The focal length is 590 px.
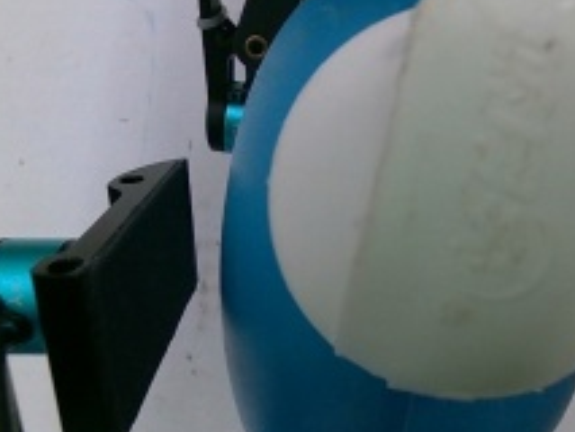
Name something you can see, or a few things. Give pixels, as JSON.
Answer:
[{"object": "cap", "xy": [487, 168]}]

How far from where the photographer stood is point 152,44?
329mm

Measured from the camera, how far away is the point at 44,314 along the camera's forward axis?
0.242ft

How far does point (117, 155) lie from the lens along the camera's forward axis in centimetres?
32.8

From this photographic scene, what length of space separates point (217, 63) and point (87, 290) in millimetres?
81

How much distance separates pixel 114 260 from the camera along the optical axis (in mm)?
78

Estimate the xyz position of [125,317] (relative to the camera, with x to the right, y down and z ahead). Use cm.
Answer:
(-2.1, 1.3, 8.1)

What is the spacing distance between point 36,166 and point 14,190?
0.017m

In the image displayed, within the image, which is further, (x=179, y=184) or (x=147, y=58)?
(x=147, y=58)

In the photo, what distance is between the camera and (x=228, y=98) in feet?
0.471

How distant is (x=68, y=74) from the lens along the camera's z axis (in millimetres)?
334

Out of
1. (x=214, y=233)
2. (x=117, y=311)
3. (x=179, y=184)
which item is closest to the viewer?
(x=117, y=311)

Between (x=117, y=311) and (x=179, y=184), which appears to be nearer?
(x=117, y=311)

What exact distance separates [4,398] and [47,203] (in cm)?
29.3

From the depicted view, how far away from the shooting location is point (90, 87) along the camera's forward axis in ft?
1.088

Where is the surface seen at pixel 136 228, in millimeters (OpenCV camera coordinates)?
(-21, 2, 85)

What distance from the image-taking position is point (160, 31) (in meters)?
0.329
